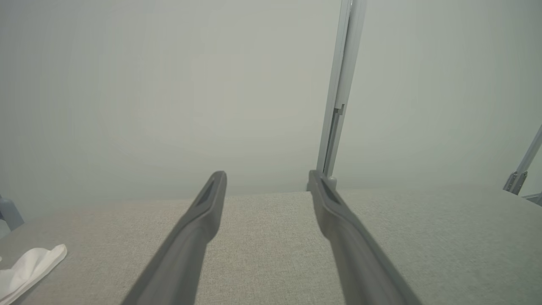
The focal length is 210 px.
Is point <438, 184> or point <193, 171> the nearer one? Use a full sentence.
In the comparison between point <438, 184> and point <193, 171>, the closer to the camera is point <193, 171>.
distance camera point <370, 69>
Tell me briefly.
Point <370, 69> has a depth from the camera of 623 millimeters.
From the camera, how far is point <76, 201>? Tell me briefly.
Along the camera's viewing axis, point <76, 201> is 599 millimeters out.
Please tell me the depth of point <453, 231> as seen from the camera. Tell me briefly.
The photo places point <453, 231> at a depth of 325 millimeters.
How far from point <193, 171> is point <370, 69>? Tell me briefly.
Point <370, 69> and point <193, 171> are 625 millimeters apart.
